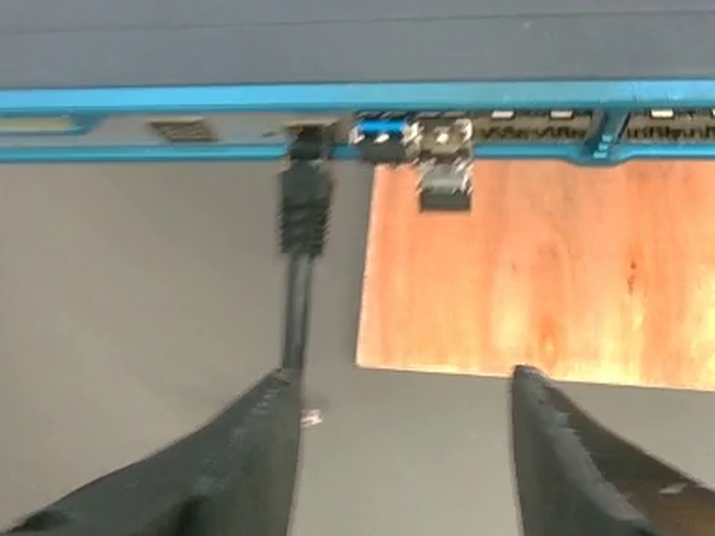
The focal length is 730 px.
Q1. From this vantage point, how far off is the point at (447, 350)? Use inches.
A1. 17.2

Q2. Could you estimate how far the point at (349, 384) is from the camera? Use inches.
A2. 17.7

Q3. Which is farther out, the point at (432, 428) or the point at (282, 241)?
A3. point at (432, 428)

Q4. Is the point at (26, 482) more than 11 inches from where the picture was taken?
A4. yes

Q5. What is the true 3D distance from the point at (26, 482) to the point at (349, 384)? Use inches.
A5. 8.3

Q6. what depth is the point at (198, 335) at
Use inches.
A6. 18.5

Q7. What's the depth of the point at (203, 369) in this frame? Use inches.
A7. 18.3

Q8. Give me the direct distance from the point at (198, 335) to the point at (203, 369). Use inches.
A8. 0.9

